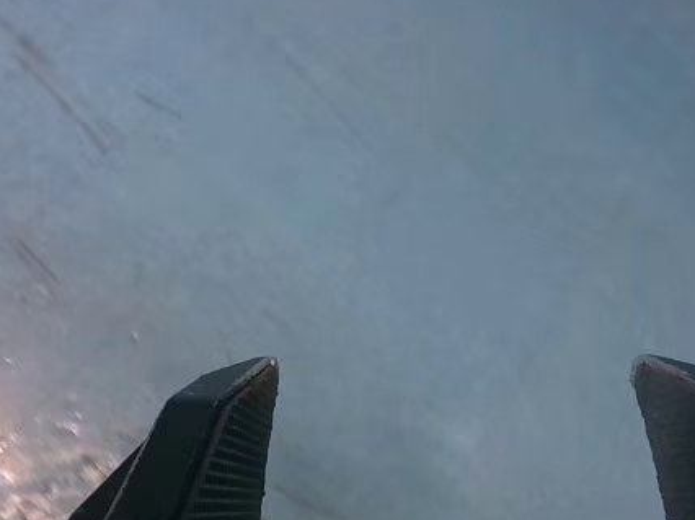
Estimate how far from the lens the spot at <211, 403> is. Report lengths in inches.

approximately 3.1in

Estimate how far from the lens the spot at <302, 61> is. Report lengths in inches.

approximately 9.4in

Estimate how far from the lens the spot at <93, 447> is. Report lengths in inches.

approximately 6.2in

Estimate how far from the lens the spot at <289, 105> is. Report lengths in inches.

approximately 8.9in

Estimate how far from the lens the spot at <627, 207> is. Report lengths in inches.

approximately 9.9in

